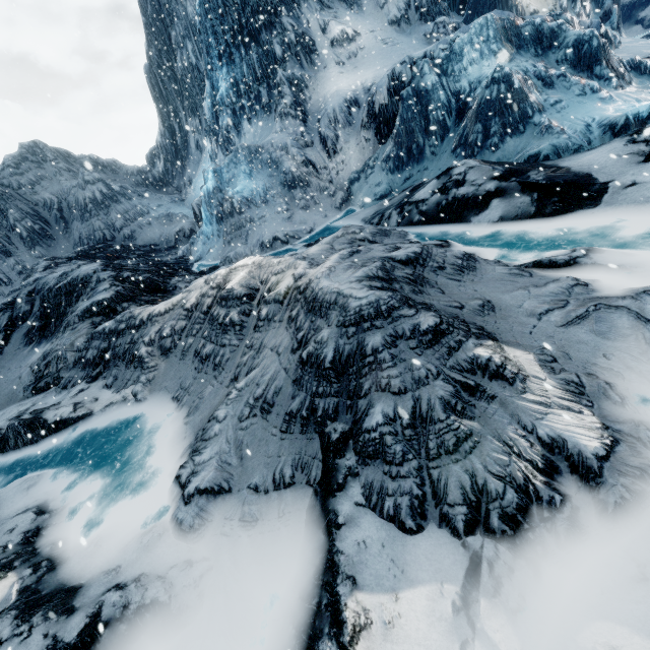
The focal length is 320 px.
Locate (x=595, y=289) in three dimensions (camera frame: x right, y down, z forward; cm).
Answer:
(437, -57, 525)

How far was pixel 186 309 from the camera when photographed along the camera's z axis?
8.92m

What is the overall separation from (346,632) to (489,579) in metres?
1.30

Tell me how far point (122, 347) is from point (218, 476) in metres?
6.53

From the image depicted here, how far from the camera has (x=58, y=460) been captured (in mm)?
7332

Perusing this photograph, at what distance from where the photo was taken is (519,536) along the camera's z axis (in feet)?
9.72

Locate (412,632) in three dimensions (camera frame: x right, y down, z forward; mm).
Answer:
(727, 2542, 2689)

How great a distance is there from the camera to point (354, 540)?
3322mm

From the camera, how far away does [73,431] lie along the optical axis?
306 inches

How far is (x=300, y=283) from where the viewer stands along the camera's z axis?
655 centimetres

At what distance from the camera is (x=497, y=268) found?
6.40 m

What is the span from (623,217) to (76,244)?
3265 cm

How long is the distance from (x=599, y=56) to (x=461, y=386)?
1723 centimetres

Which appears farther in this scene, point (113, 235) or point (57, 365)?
point (113, 235)

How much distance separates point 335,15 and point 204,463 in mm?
32160

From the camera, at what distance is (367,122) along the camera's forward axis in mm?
16984

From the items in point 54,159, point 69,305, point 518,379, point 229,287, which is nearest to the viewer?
point 518,379

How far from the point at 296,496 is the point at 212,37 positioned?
3150cm

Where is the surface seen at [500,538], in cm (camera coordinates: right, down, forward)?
(161, 197, 299)

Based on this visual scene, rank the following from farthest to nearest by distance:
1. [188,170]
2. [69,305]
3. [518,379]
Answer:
1. [188,170]
2. [69,305]
3. [518,379]

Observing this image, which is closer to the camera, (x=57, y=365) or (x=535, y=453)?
(x=535, y=453)

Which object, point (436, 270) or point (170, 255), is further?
point (170, 255)

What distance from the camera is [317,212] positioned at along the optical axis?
1681 centimetres
